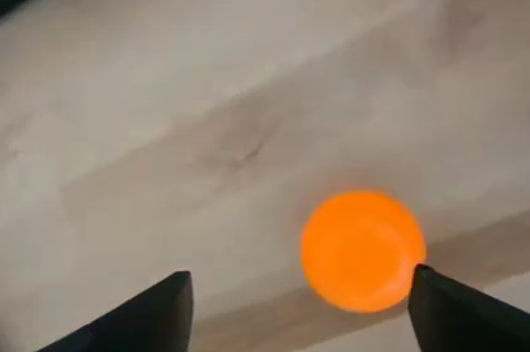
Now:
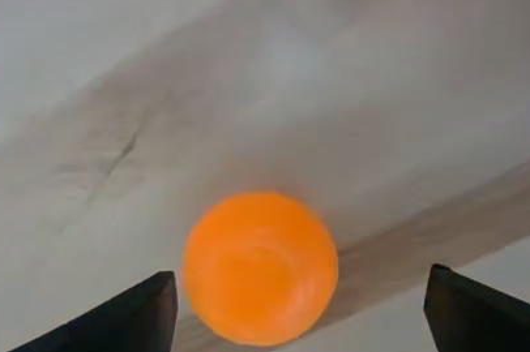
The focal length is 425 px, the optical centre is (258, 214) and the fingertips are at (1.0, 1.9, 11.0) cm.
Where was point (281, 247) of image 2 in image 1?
[384, 233]
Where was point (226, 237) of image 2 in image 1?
[340, 223]
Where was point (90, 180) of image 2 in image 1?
[221, 173]
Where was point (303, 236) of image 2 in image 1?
[401, 226]
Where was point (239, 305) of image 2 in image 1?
[346, 279]
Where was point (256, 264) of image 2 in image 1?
[361, 246]
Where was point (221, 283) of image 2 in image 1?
[333, 260]
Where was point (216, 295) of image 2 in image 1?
[327, 270]
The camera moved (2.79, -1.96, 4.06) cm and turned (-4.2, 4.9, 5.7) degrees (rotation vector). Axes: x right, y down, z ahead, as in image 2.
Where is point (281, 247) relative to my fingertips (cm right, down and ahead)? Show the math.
In image 1: (384, 233)
Lens distortion: small
Without the rotation = (384, 233) rotated by (4.2, -4.9, -5.7) degrees = (345, 191)
Shift in x = 345 - 281 = 64 px
Pixels from centre = 345 - 258 = 87 px
Depth = (focal length * move right - pixels from centre * move ahead) / shift = (425 * 2.79 - 87 * 4.06) / 64 = (1185.75 - 353.22) / 64 = 832.53 / 64 = 13.0 cm
Right of the camera = (x - centre x) * depth / focal length = (281 - 258) * 13.0 / 425 = 0.7 cm
Down from the camera = (y - centre y) * depth / focal length = (247 - 214) * 13.0 / 425 = 1.0 cm
Offset = (right, down, depth) - fingertips = (0.7, 1.0, 13.0) - (1.0, 1.9, 11.0) = (-0.3, -0.9, 2.0) cm
If I closed now, would that point be between the fingertips? no
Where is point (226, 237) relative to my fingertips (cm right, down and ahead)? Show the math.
In image 1: (340, 223)
Lens distortion: small
Without the rotation = (340, 223) rotated by (4.2, -4.9, -5.7) degrees = (302, 186)
Shift in x = 302 - 226 = 76 px
Pixels from centre = 302 - 258 = 44 px
Depth = (focal length * move right - pixels from centre * move ahead) / shift = (425 * 2.79 - 44 * 4.06) / 76 = (1185.75 - 178.64) / 76 = 1007.11 / 76 = 13.3 cm
Right of the camera = (x - centre x) * depth / focal length = (226 - 258) * 13.3 / 425 = -1.0 cm
Down from the camera = (y - centre y) * depth / focal length = (237 - 214) * 13.3 / 425 = 0.7 cm
Offset = (right, down, depth) - fingertips = (-1.0, 0.7, 13.3) - (1.0, 1.9, 11.0) = (-2.0, -1.2, 2.3) cm
If I closed now, would that point be between the fingertips? no
